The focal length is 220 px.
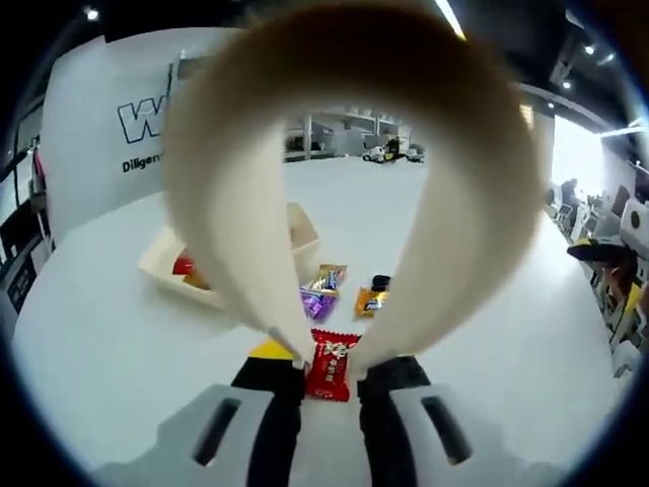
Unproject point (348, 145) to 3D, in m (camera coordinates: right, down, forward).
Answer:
(0.253, -1.302, 2.621)

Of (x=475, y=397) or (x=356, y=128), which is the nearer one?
(x=475, y=397)

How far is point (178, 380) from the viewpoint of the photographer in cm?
9.8

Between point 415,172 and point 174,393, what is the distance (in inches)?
37.18

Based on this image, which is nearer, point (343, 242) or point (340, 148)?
point (343, 242)

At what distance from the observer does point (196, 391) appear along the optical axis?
9.5cm

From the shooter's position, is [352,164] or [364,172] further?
[352,164]

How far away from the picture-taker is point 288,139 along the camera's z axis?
2547 millimetres

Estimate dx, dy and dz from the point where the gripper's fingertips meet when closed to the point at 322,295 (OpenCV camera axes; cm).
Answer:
(-0.2, -0.9, 4.5)

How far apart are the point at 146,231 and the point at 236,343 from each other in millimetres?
348

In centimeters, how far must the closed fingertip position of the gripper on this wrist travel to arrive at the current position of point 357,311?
4.2

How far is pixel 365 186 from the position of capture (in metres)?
0.542

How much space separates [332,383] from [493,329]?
0.479 feet

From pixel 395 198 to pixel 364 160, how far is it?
69.7 centimetres

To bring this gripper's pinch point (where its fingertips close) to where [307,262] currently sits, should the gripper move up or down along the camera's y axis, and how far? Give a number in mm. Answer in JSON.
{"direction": "up", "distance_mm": 34}

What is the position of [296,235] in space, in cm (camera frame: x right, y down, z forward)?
(-3.6, -0.9, 23.3)

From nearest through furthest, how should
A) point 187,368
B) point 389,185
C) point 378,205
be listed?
1. point 187,368
2. point 378,205
3. point 389,185

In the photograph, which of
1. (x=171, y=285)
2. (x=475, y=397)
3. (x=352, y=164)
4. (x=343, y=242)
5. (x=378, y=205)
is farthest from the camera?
(x=352, y=164)

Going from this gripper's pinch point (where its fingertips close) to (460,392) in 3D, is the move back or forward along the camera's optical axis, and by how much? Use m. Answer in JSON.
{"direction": "back", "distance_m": 0.030}

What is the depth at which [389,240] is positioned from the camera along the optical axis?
0.277m

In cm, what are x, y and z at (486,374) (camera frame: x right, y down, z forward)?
(11.2, 9.3, 10.0)

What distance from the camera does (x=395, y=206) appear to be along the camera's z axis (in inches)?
16.04

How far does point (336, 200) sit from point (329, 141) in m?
2.448

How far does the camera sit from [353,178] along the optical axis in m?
0.638

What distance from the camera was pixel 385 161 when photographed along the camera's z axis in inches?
40.06

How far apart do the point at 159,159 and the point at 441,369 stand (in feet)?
8.257

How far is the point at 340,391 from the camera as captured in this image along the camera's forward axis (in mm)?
100
